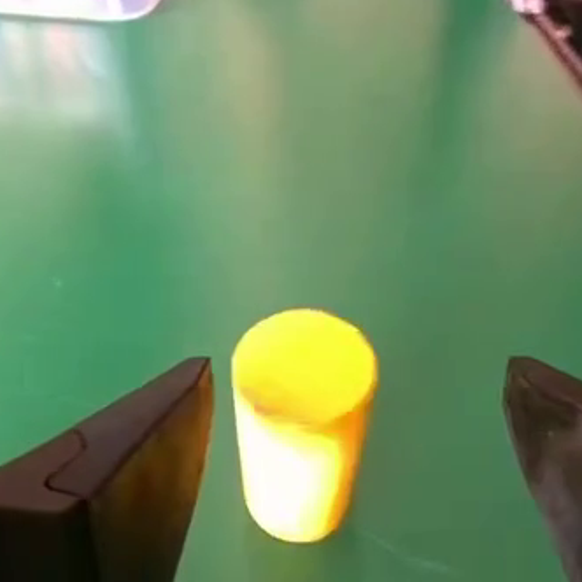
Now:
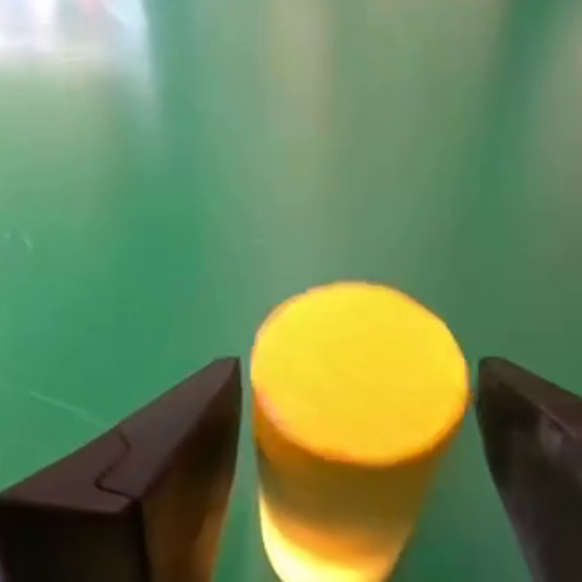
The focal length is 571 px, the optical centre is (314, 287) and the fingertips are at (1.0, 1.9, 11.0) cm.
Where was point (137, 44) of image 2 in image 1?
[113, 92]
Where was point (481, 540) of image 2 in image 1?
[414, 474]
